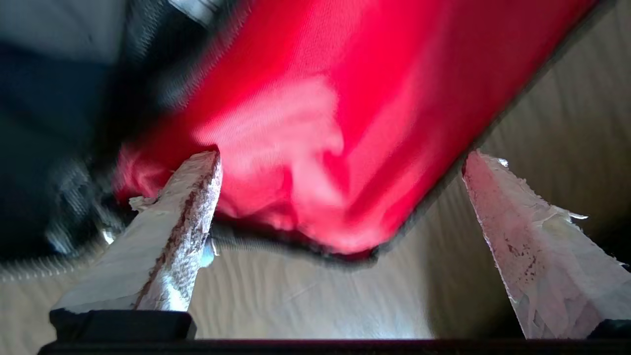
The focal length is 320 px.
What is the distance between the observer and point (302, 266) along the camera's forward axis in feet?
0.85

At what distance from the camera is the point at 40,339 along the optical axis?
0.806 ft
